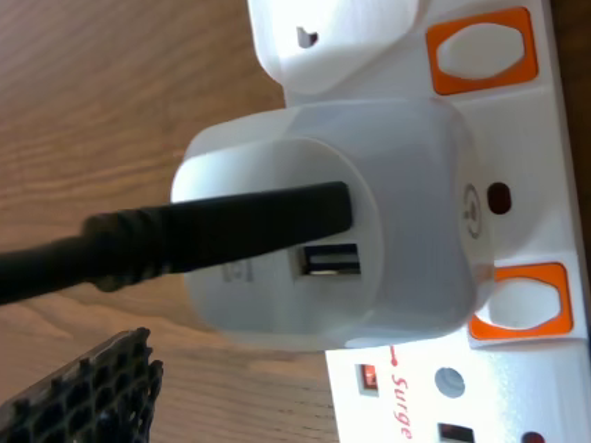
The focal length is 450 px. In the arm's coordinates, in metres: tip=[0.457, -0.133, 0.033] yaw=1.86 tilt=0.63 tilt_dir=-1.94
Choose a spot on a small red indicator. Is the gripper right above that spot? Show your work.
Small red indicator: at (364, 377)
Going straight down, the gripper lands at: (389, 332)
Offset right in the picture ≈ -0.007 m
Offset up in the picture ≈ -0.014 m
Picture right, in the arm's axes = (cos(yaw), sin(yaw)) = (cos(1.86), sin(1.86)) = (-0.285, 0.958)
Picture up, in the arm's axes = (-sin(yaw), cos(yaw)) = (-0.958, -0.285)
Move = offset right × picture right + offset up × picture up = -0.007 × (-0.285, 0.958) + (-0.014) × (-0.958, -0.285) = (0.015, -0.003) m
New position = tip + move = (0.457, -0.133) + (0.015, -0.003) = (0.472, -0.136) m
Length of the move = √(0.015² + (-0.003)²) = 0.015 m
Lined up (within 0.02 m)? 0.015 < 0.02, so yes
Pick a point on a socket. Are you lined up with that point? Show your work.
Socket: at (541, 180)
Going straight down, the gripper lands at: (389, 332)
Offset right in the picture ≈ 0.034 m
Offset up in the picture ≈ 0.037 m
Picture right, in the arm's axes = (cos(yaw), sin(yaw)) = (cos(1.86), sin(1.86)) = (-0.285, 0.958)
Picture up, in the arm's axes = (-sin(yaw), cos(yaw)) = (-0.958, -0.285)
Move = offset right × picture right + offset up × picture up = 0.034 × (-0.285, 0.958) + 0.037 × (-0.958, -0.285) = (-0.045, 0.022) m
New position = tip + move = (0.457, -0.133) + (-0.045, 0.022) = (0.412, -0.111) m
Length of the move = √((-0.045)² + 0.022²) = 0.050 m
Lined up (within 0.02 m)? 0.050 ≥ 0.02, so no
